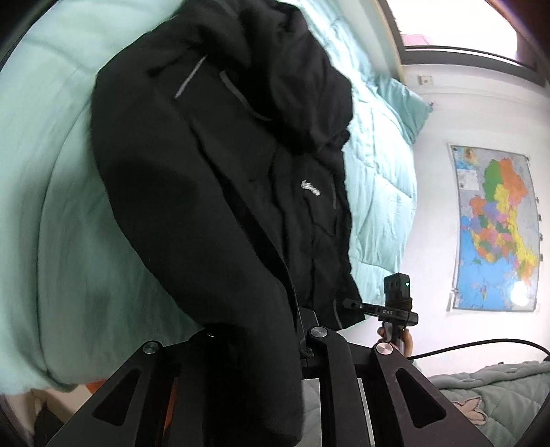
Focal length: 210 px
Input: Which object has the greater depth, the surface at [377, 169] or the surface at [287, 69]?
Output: the surface at [377, 169]
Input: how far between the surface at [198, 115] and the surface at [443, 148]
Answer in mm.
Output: ~1213 millimetres
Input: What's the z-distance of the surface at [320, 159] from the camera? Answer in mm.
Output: ~363 millimetres
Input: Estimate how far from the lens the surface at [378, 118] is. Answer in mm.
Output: ~694 millimetres
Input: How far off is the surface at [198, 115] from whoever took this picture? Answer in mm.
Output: ~173 millimetres
